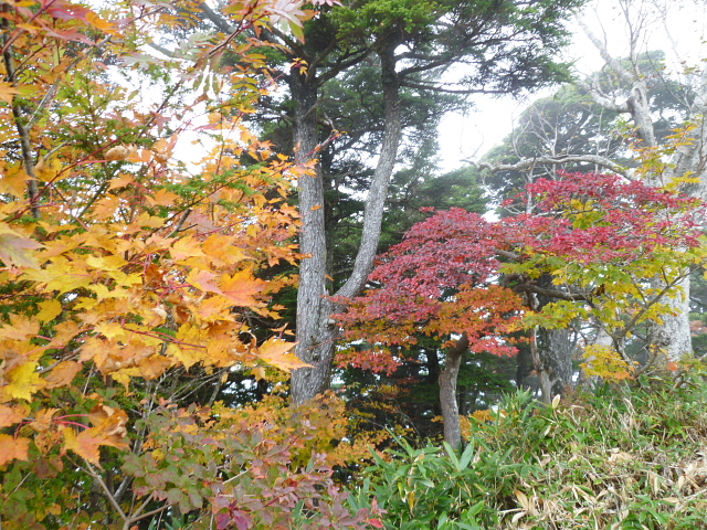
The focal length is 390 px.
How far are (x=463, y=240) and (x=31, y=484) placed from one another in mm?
4516

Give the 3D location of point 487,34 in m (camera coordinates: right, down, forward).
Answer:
(2.09, -3.59, 6.05)

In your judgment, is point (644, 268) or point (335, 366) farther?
point (335, 366)

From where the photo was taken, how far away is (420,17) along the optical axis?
5.16 m

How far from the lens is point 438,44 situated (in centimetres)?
655

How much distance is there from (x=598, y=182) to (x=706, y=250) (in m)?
1.39

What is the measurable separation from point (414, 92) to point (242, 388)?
314 inches

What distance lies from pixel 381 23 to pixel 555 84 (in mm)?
3494

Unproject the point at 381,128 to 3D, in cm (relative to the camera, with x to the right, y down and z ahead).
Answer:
(59, -287, 816)

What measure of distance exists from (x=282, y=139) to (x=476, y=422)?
676 centimetres

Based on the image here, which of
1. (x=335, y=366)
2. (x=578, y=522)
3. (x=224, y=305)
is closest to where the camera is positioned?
(x=224, y=305)

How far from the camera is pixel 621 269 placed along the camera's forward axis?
3.20m

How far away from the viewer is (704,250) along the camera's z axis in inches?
122

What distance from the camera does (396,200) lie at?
8.05 metres

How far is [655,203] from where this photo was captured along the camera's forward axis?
399 cm

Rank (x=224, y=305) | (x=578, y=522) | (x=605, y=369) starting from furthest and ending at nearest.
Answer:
(x=605, y=369)
(x=578, y=522)
(x=224, y=305)

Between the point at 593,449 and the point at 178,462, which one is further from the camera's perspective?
the point at 593,449

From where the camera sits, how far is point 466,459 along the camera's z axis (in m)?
1.99

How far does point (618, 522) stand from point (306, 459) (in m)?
2.28

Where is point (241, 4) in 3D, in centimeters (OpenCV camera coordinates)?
(-29, -66, 99)

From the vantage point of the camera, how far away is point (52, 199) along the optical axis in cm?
155

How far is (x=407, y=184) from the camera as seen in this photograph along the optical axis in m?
9.55

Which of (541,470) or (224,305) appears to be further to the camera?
(541,470)
